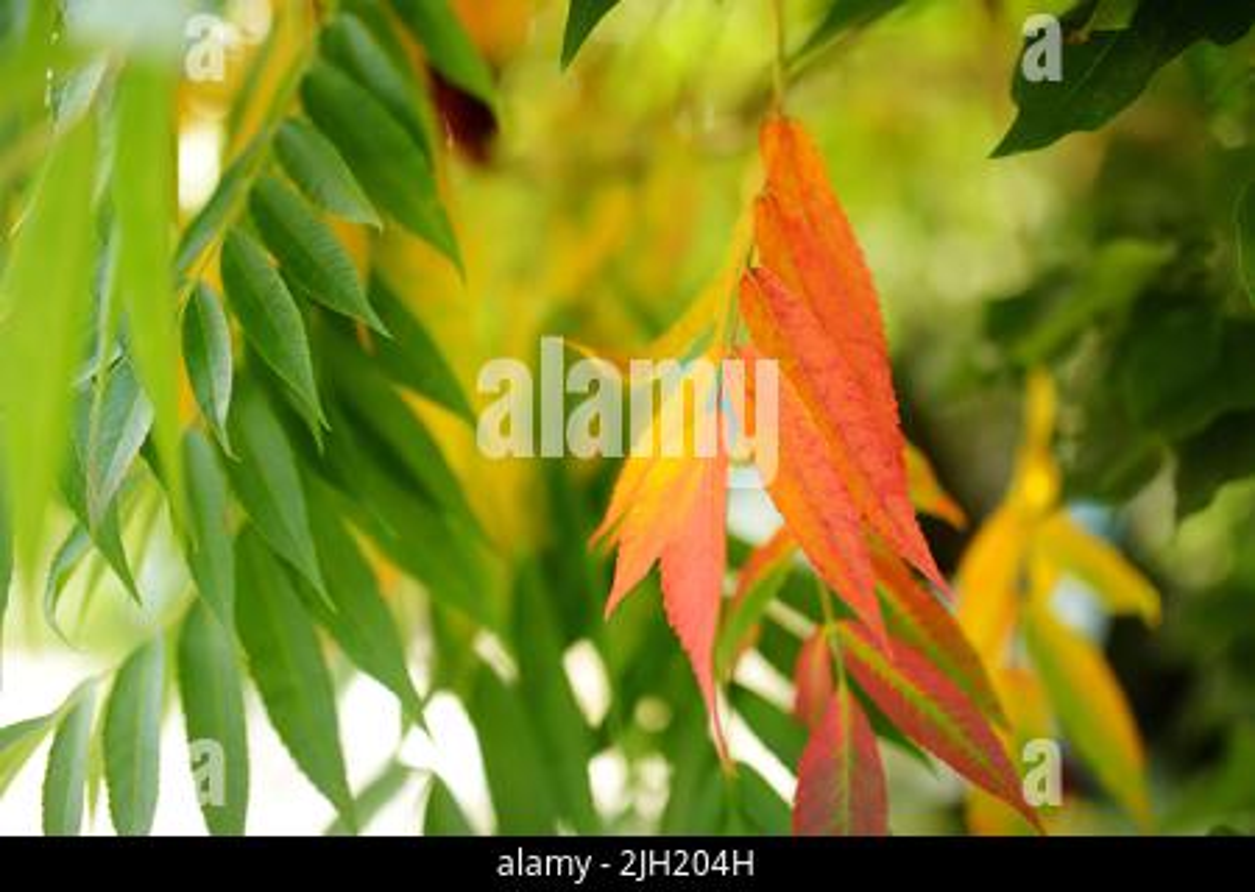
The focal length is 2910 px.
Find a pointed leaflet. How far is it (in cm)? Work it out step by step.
Position in the image: (829, 330)
Edges: (768, 124), (935, 581)
Span in pixels = √((935 − 768)² + (581 − 124)²) = 487 px
Physical span ≈ 8.4 cm
Depth = focal length × physical span / span in pixels = 2910 × 8.4 / 487 = 50.2 cm
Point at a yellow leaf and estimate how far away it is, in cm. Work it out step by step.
Position in the image: (1089, 709)
Edges: (1033, 600), (1150, 823)
Span in pixels = √((1150 − 1033)² + (823 − 600)²) = 252 px
Physical span ≈ 6.2 cm
Depth = focal length × physical span / span in pixels = 2910 × 6.2 / 252 = 71.6 cm
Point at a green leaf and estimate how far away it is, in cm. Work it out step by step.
Position in the image: (151, 246)
Edges: (140, 62), (179, 514)
Span in pixels = √((179 − 140)² + (514 − 62)²) = 454 px
Physical span ≈ 6.7 cm
Depth = focal length × physical span / span in pixels = 2910 × 6.7 / 454 = 42.9 cm
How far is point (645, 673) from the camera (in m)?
0.70
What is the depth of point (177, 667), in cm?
57.7
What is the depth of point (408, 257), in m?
0.68
